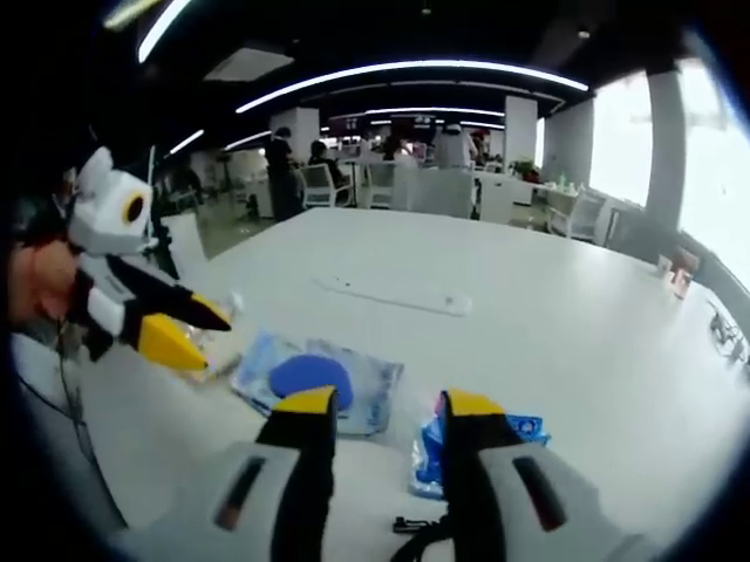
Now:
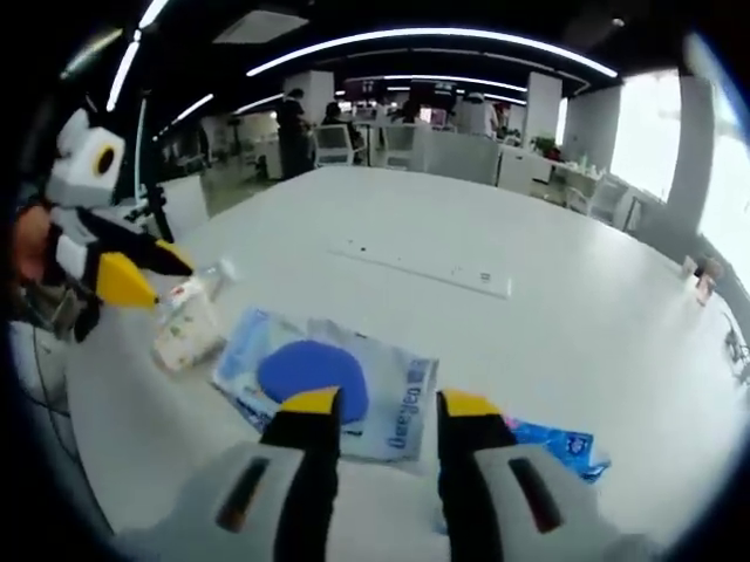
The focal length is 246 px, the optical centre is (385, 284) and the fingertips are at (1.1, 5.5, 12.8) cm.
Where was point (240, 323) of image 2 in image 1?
[253, 343]
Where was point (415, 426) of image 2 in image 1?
[385, 409]
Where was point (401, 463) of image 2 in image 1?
[375, 436]
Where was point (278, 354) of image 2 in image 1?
[284, 365]
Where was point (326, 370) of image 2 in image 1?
[321, 375]
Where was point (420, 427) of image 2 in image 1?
[389, 409]
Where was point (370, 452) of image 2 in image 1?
[354, 430]
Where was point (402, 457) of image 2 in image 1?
[376, 431]
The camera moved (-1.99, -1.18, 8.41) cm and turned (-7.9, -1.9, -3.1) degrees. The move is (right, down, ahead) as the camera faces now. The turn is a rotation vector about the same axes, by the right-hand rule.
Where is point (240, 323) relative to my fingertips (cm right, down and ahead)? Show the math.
Match in image 1: (253, 343)
Lens distortion: too large to triangulate
Estimated depth: about 23.0 cm
Right of the camera: about -15.6 cm
Down from the camera: about 4.3 cm
From the fingertips = (right, down, depth) - fingertips = (-15.6, 4.3, 23.0) - (1.1, 5.5, 12.8) = (-16.7, -1.2, 10.2) cm
Between the fingers? no
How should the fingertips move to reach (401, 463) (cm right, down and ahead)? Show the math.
Match in image 1: (375, 436)
Lens distortion: too large to triangulate
Estimated depth: about 15.7 cm
Right of the camera: about 1.3 cm
Down from the camera: about 14.2 cm
From the fingertips = (right, down, depth) - fingertips = (1.3, 14.2, 15.7) - (1.1, 5.5, 12.8) = (0.2, 8.7, 2.9) cm
Between the fingers? no
